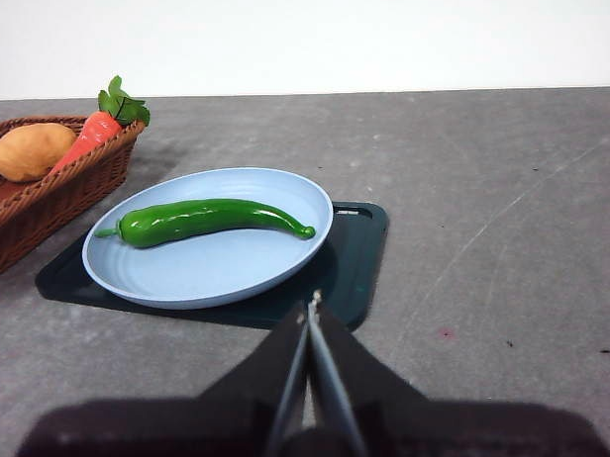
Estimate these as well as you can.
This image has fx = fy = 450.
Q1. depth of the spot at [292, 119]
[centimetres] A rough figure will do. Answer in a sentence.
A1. The distance between the lens and the spot at [292, 119] is 65 centimetres.

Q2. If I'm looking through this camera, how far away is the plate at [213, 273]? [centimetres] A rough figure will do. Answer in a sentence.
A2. The depth of the plate at [213, 273] is 35 centimetres.

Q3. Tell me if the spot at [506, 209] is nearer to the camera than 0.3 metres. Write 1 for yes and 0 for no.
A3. 0

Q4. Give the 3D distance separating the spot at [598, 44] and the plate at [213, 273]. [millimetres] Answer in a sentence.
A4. Measured in 3D, the distance from the spot at [598, 44] to the plate at [213, 273] is 624 millimetres.

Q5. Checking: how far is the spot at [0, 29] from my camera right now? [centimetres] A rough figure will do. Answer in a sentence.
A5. The estimated depth of the spot at [0, 29] from the camera is 80 centimetres.

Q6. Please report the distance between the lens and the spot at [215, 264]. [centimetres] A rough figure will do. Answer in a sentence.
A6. The z-distance from the camera to the spot at [215, 264] is 36 centimetres.

